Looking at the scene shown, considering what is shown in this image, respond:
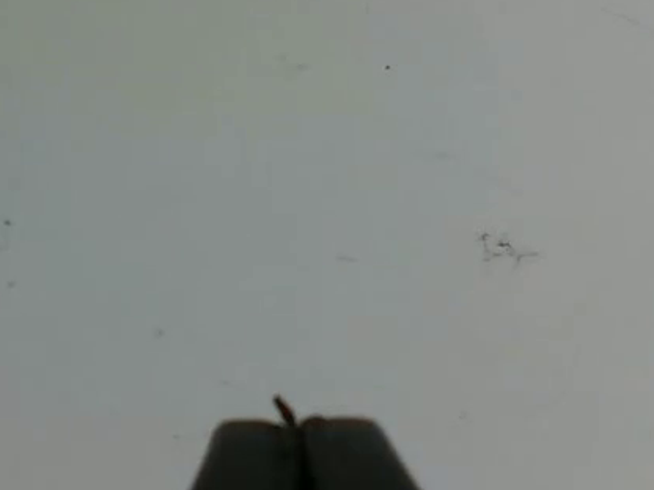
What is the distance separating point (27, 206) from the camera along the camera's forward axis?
37.9cm

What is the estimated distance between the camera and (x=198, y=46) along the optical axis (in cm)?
44.2

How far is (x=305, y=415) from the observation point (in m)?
0.321

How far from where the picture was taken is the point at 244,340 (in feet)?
1.115

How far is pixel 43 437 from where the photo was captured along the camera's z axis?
1.033 feet

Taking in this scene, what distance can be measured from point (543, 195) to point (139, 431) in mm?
132

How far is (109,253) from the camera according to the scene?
1.190 feet

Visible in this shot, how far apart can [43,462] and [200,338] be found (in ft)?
0.164

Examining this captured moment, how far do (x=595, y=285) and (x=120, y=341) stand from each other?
4.61 inches

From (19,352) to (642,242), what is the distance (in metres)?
0.159

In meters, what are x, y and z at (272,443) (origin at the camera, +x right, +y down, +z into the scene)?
(-0.004, 0.015, 0.111)

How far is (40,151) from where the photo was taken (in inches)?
15.68

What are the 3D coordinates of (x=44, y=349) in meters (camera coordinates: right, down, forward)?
(-0.067, 0.025, 0.336)

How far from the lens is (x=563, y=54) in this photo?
0.439 meters

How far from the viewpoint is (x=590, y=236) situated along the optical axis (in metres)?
0.371

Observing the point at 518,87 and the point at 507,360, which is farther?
the point at 518,87

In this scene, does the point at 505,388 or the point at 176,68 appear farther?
the point at 176,68

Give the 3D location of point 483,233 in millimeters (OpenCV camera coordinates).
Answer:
(40, -3, 372)

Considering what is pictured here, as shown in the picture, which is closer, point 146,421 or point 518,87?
point 146,421

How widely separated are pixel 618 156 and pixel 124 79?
0.482 ft

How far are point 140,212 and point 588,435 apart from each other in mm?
131
